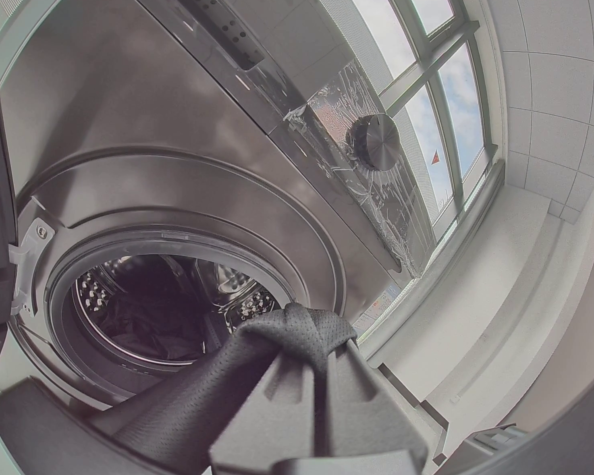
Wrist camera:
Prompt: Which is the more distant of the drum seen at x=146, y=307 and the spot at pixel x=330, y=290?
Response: drum seen at x=146, y=307

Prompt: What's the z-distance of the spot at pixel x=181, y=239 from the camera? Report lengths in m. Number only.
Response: 0.168

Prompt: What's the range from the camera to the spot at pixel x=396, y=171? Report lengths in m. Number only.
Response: 0.226

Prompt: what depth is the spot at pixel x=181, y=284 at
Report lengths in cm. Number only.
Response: 50.3

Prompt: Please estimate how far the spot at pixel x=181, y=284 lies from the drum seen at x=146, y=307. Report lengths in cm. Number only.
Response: 10.9

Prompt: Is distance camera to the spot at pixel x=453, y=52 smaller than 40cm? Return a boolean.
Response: false

